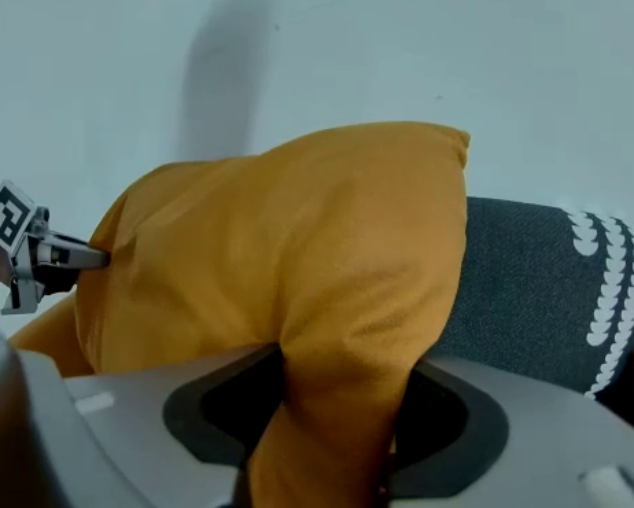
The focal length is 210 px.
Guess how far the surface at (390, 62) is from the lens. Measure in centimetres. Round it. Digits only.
19

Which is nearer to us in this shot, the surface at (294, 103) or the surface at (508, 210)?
surface at (508, 210)

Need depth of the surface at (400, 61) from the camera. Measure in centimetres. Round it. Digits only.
19

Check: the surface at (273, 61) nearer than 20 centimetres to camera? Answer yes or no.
no

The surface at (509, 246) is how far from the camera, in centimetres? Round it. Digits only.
18

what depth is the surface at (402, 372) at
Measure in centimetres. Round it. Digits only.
7

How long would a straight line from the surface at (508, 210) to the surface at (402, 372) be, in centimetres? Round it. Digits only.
25

